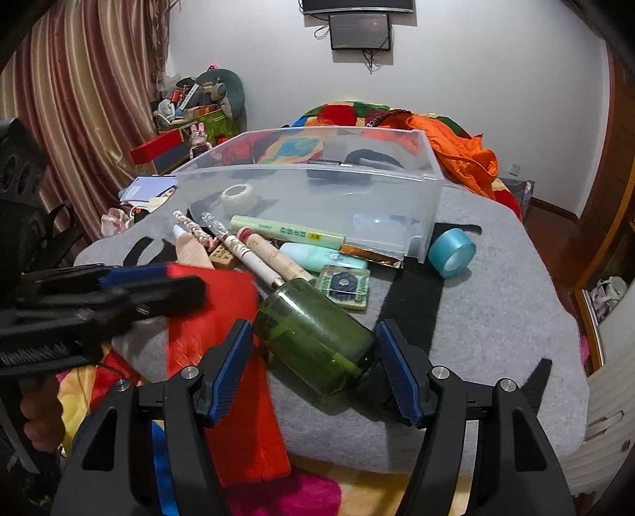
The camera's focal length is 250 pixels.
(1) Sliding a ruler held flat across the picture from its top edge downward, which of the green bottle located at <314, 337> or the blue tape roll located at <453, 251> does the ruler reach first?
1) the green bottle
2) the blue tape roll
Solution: 2
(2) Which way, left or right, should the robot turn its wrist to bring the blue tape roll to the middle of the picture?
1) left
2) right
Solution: 2
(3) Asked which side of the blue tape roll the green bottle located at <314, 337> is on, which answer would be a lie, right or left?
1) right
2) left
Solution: 1
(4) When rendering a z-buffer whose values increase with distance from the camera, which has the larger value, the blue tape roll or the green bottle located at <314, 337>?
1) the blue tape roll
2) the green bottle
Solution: 1
